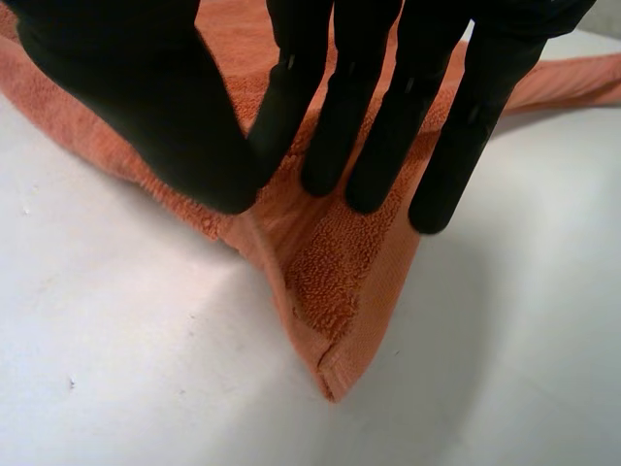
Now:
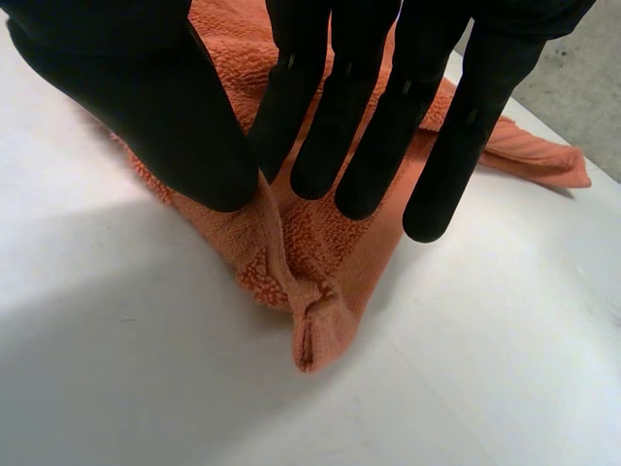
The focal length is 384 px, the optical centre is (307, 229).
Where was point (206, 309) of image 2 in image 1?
[287, 361]
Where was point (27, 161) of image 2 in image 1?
[119, 286]
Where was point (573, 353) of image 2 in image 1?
out of view
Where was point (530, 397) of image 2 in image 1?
out of view
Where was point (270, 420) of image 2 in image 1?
[367, 441]
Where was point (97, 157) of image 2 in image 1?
[166, 262]
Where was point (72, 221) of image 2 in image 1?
[165, 323]
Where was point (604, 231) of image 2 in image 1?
out of view
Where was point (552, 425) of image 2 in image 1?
out of view
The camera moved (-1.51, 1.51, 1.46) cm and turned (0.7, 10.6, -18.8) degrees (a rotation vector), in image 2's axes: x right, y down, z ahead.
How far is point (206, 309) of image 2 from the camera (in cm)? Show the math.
In image 1: (287, 361)
Lens distortion: small
With the camera's turn undone = (287, 361) rotated by (-0.7, -10.6, 18.8) degrees = (171, 345)
Disparity in y = 345 - 309 = 36 px
Pixels from centre = 345 - 229 = 116 px
Depth = (focal length · move down - pixels from centre · move ahead) / disparity = (384 · 1.51 - 116 · 1.46) / 36 = (579.84 - 169.36) / 36 = 410.48 / 36 = 11.4 cm
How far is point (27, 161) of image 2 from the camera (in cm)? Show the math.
In image 1: (119, 286)
Lens distortion: small
With the camera's turn undone = (119, 286) rotated by (-0.7, -10.6, 18.8) degrees = (11, 214)
Disparity in y = 214 - 161 = 53 px
Pixels from centre = 214 - 229 = -15 px
Depth = (focal length · move down - pixels from centre · move ahead) / disparity = (384 · 1.51 - (-15) · 1.46) / 53 = (579.84 - (-21.9)) / 53 = 601.74 / 53 = 11.4 cm
